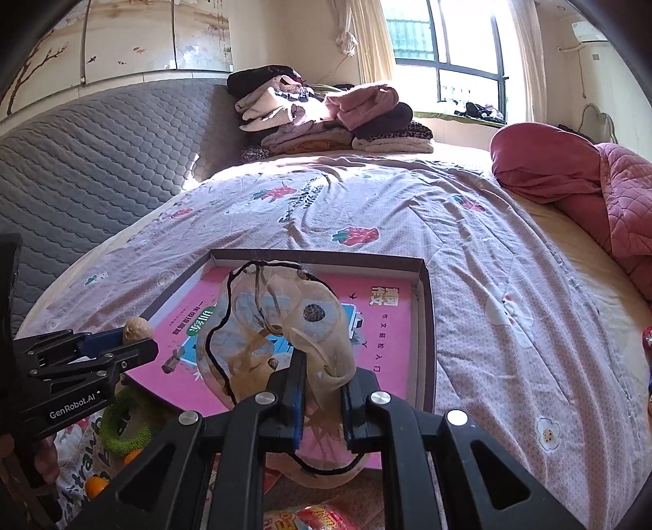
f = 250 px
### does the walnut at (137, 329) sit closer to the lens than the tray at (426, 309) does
yep

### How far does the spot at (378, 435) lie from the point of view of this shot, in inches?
about 2.6 in

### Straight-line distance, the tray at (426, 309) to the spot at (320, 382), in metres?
about 0.163 m

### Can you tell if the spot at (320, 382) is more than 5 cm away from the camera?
yep

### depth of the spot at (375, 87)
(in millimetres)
about 852 mm

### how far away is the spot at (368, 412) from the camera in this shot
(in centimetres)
about 7.4 cm

